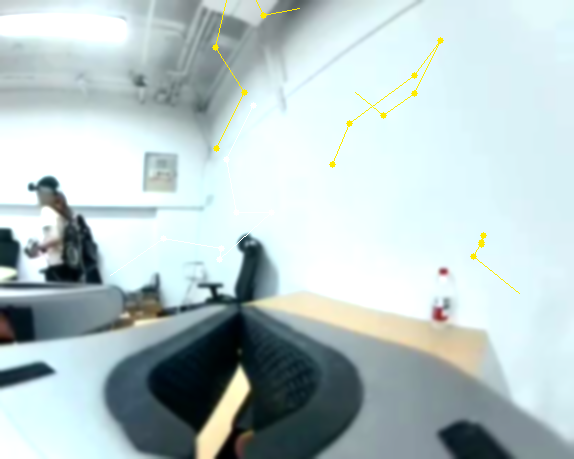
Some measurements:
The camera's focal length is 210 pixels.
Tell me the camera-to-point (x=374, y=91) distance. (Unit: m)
0.95 m
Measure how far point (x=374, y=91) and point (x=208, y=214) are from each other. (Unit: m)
2.54 m
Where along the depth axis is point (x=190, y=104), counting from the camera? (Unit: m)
2.67 m
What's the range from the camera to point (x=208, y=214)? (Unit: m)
2.87 m
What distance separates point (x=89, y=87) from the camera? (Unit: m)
1.67 m
